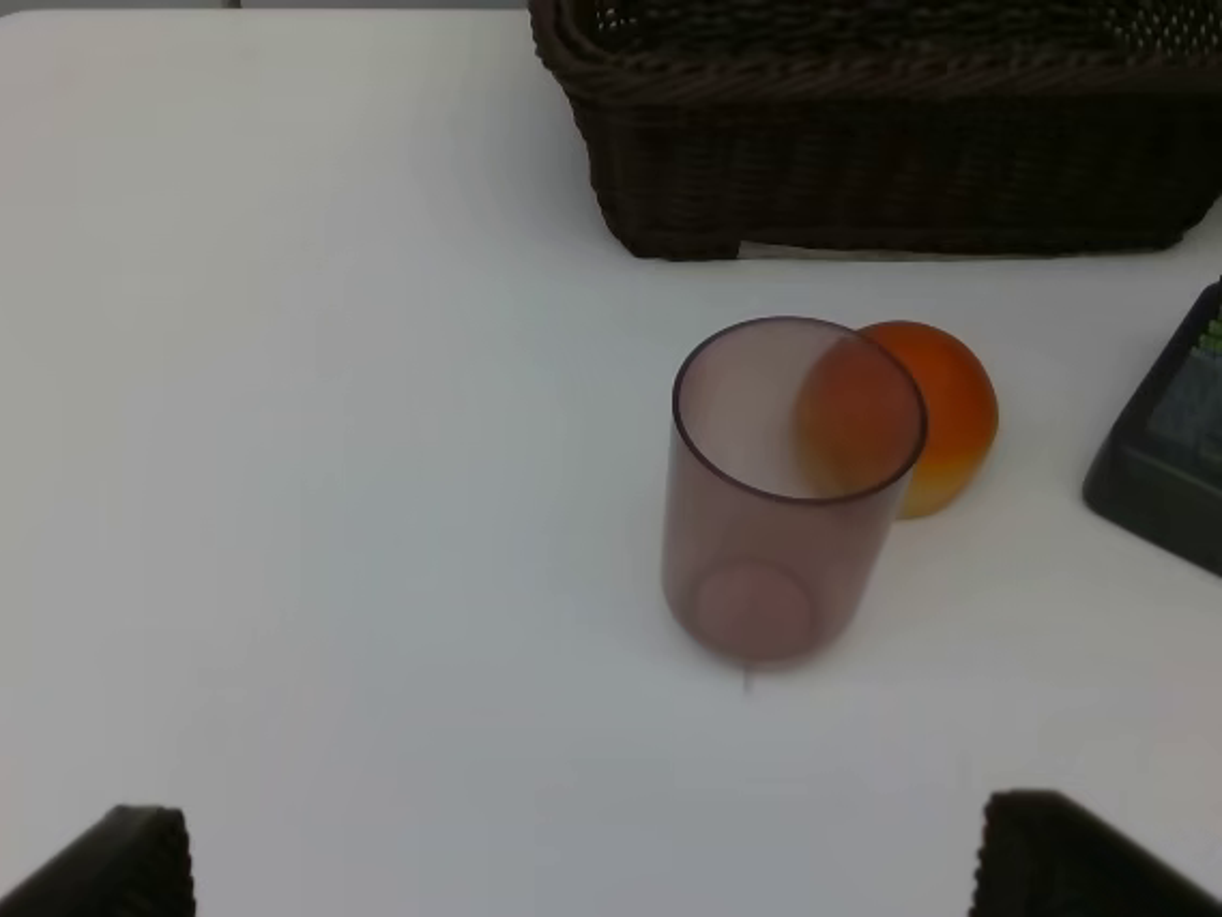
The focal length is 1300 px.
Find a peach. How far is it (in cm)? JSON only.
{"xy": [946, 411], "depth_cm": 43.9}
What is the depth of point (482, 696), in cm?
42.4
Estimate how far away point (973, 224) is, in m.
0.509
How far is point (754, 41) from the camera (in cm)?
57.8
